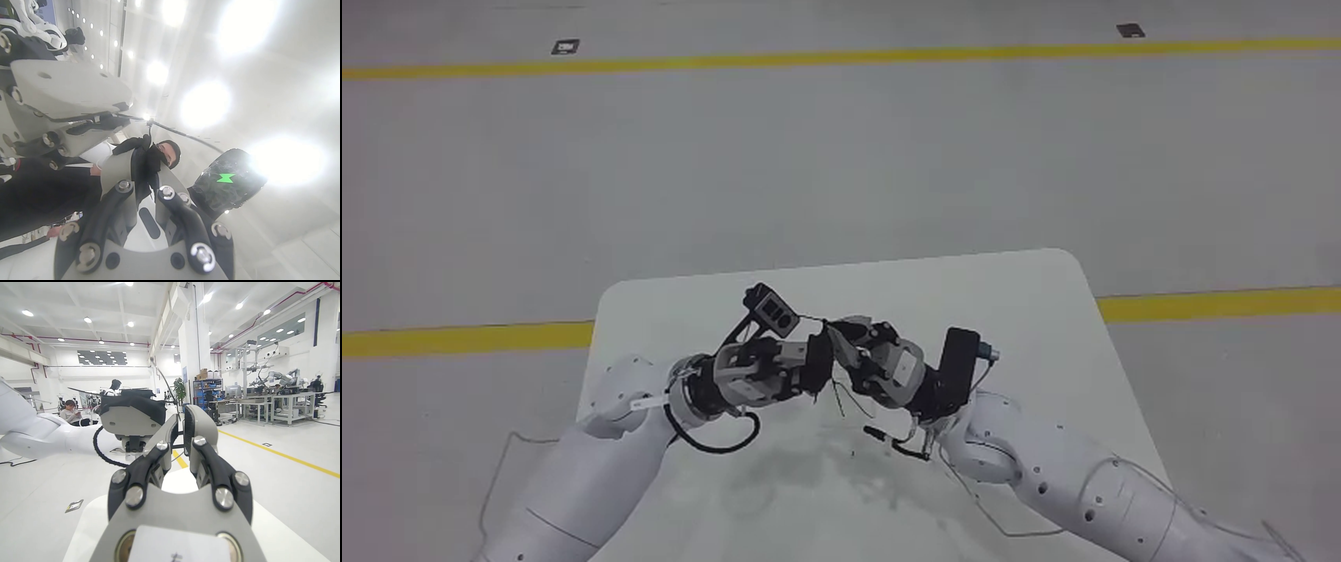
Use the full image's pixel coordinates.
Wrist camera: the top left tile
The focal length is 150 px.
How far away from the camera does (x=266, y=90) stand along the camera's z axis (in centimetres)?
320.7

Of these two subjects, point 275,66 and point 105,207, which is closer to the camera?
point 105,207

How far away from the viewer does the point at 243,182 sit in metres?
0.486

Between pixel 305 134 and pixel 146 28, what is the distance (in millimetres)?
4779

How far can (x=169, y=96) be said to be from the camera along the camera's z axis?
4.742 metres

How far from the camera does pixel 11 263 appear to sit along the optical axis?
227 millimetres

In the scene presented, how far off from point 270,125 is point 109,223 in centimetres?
369.5

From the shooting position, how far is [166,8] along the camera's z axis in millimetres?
4233

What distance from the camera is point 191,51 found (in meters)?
4.105

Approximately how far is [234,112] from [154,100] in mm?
2533

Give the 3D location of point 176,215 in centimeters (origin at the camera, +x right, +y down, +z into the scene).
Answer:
(0.3, 3.9, 7.6)

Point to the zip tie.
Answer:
(183, 134)

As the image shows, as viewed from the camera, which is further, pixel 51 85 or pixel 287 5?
pixel 287 5

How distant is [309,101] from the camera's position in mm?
2831

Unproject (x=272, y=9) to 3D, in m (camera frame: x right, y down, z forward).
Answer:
(1.642, -2.139, 3.015)

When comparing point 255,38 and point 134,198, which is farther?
point 255,38

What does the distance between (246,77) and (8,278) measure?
154.89 inches

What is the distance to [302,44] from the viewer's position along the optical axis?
9.232ft
